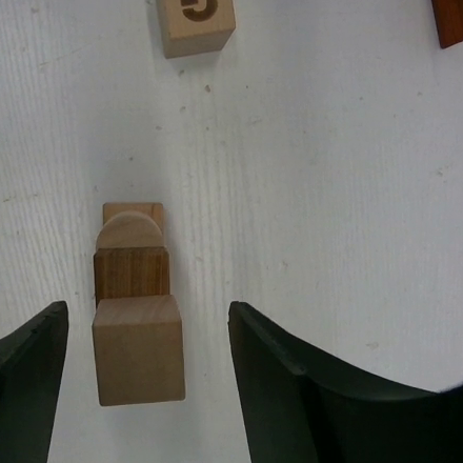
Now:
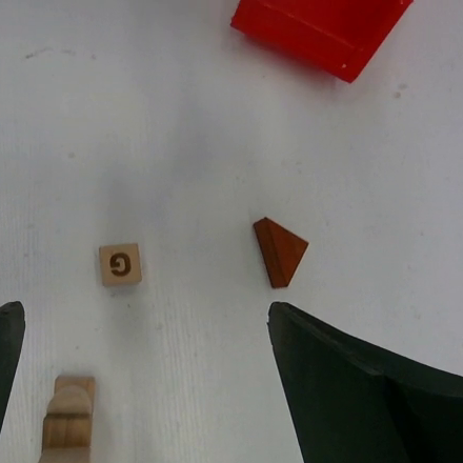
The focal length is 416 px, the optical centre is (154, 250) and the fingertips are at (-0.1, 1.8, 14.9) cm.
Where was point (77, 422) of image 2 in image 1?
[146, 260]
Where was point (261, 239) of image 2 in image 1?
out of view
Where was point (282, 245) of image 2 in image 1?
out of view
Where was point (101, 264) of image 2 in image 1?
[161, 12]
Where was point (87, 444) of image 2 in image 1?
[166, 290]
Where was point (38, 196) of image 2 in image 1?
out of view
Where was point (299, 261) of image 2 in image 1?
out of view
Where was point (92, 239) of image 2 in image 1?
out of view
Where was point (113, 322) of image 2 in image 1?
[183, 117]
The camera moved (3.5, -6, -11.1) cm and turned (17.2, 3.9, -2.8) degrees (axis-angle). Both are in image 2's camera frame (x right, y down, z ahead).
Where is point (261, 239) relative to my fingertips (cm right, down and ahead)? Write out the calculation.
In image 1: out of view, so can't triangulate
Depth ~ 34.9 cm
Right of the camera = (x - centre x) * depth / focal length = (261 - 154) * 34.9 / 416 = 9.0 cm
Down from the camera = (y - centre y) * depth / focal length = (239 - 250) * 34.9 / 416 = -0.9 cm
Offset = (right, down, depth) - fingertips = (9.0, -0.9, 34.9) - (-0.1, 1.8, 14.9) = (9.1, -2.7, 20.0) cm
Would the fingertips close on that exact spot? no
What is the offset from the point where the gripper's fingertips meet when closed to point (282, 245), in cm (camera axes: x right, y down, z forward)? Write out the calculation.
In image 1: out of view, so can't triangulate
Depth ~ 33.0 cm
Right of the camera = (x - centre x) * depth / focal length = (282 - 154) * 33.0 / 416 = 10.2 cm
Down from the camera = (y - centre y) * depth / focal length = (245 - 250) * 33.0 / 416 = -0.4 cm
Offset = (right, down, depth) - fingertips = (10.2, -0.4, 33.0) - (-0.1, 1.8, 14.9) = (10.3, -2.2, 18.1) cm
Would the fingertips close on that exact spot? no
